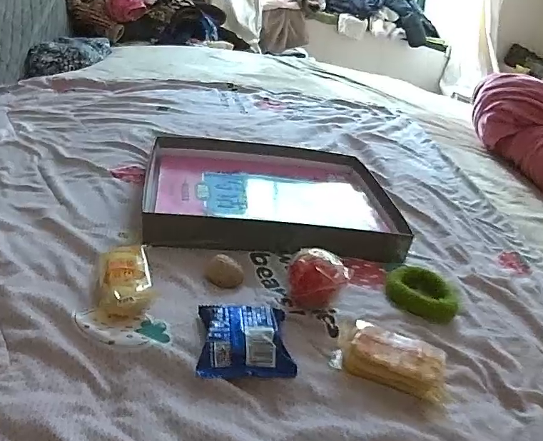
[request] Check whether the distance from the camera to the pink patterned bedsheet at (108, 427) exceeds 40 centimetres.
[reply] No
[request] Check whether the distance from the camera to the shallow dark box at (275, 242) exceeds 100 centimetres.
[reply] No
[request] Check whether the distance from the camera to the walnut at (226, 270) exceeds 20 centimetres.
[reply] Yes
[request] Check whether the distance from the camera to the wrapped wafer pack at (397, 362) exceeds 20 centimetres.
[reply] Yes
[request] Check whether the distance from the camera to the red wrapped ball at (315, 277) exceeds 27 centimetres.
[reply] Yes
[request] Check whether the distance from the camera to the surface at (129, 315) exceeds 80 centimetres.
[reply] No
